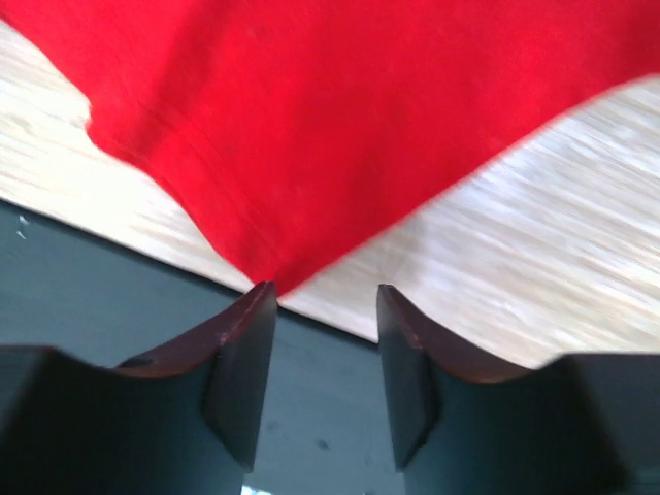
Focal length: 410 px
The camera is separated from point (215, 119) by 13.4 cm.
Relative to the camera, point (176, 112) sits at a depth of 13.4 cm.
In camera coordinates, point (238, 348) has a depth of 9.6 cm.
